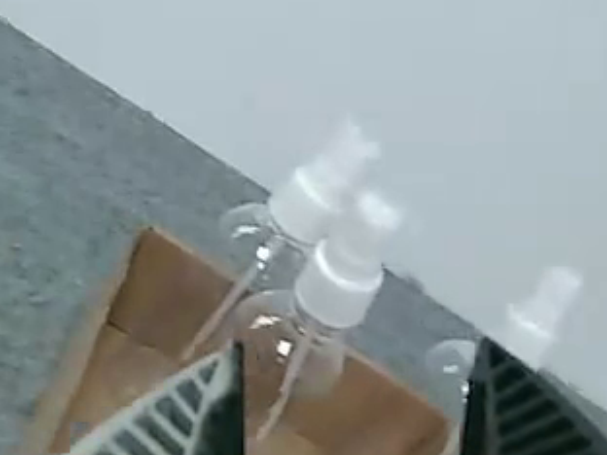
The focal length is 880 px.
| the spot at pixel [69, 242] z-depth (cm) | 46.9 |
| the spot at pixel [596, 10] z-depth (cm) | 55.5 |
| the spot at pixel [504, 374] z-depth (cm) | 11.9 |
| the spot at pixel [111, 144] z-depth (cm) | 54.3 |
